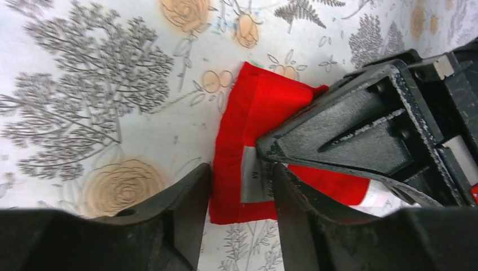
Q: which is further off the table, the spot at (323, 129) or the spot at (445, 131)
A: the spot at (445, 131)
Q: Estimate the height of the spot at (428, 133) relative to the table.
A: 0.081 metres
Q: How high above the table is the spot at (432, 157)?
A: 0.083 metres
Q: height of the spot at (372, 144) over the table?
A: 0.058 metres
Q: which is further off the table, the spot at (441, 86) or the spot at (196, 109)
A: the spot at (441, 86)
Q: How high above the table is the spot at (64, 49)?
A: 0.000 metres
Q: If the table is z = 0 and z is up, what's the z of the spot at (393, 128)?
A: 0.064 metres
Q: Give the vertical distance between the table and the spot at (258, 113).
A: 0.019 metres
